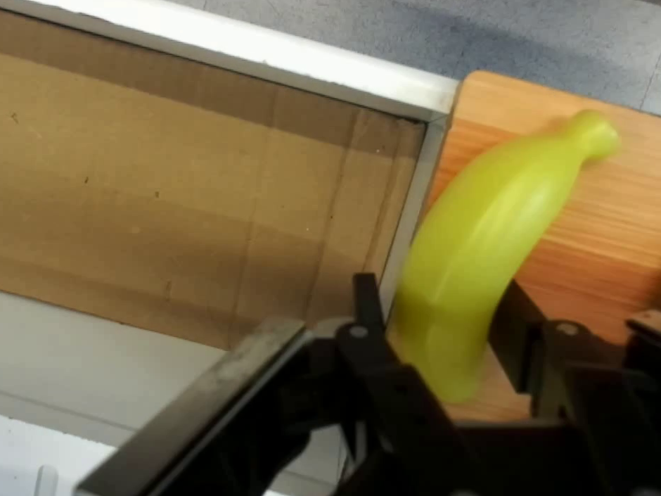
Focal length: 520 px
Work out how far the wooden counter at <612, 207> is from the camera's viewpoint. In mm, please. 156 millimetres or so.
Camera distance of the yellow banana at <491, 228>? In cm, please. 13.6 centimetres or so.
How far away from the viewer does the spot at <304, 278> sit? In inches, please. 10.9 inches or so.
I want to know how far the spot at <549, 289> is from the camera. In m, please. I'd say 0.163 metres.
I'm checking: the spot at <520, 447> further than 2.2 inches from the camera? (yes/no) yes
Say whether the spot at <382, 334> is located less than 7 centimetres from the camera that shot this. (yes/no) no
